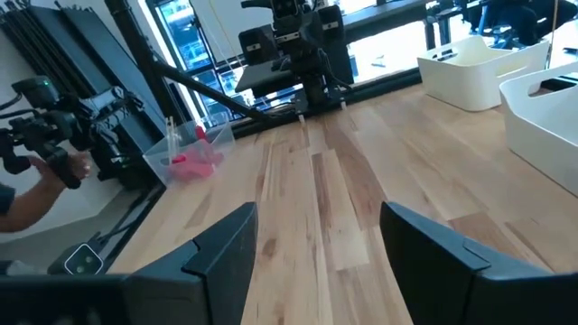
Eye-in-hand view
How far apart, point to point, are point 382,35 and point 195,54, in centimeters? Roughly 287.9 centimeters in a straight line.
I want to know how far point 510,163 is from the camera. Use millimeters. Estimated at 353 millimeters.
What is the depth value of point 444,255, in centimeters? About 6.8 centimeters.
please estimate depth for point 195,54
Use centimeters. Roughly 339.9 centimeters from the viewpoint.
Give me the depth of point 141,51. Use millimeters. Point 141,51 sits about 663 millimeters away.
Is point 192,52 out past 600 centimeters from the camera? no
